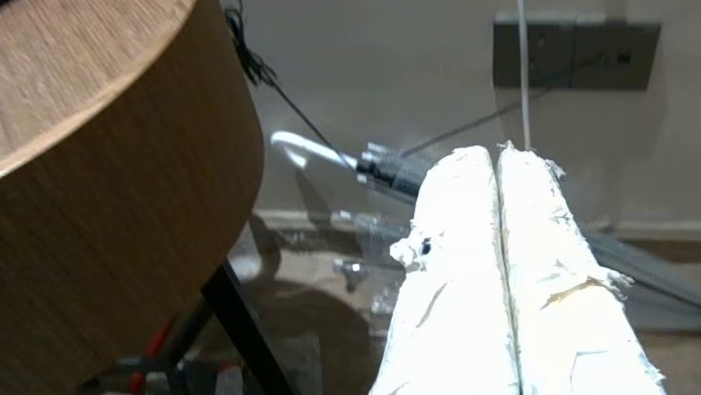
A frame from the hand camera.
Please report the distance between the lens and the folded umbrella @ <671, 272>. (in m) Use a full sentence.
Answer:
The z-distance from the camera to the folded umbrella @ <671, 272> is 0.785 m.
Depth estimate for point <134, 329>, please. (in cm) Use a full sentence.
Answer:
Measured from the camera, point <134, 329> is 40.4 cm away.
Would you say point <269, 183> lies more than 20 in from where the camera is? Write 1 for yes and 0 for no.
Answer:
1
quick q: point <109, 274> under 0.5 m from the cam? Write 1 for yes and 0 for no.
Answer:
1
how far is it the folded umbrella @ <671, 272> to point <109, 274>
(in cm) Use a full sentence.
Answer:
The 3D distance between the folded umbrella @ <671, 272> and point <109, 274> comes to 69.7 cm.
